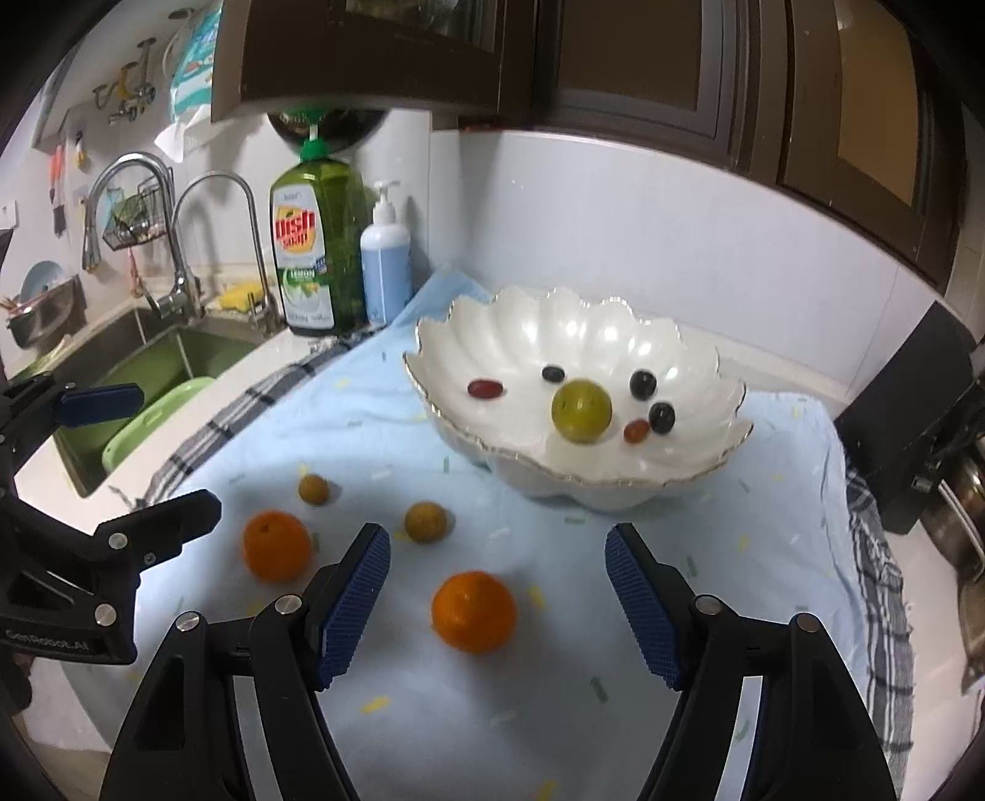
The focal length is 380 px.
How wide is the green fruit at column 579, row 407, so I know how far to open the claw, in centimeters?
approx. 4.8 cm

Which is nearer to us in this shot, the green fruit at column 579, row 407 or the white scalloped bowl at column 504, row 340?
the green fruit

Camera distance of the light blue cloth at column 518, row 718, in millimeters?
approx. 149 mm

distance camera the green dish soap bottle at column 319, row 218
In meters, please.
approx. 0.337 m

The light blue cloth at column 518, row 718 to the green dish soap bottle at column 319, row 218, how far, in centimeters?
approx. 46.4 cm

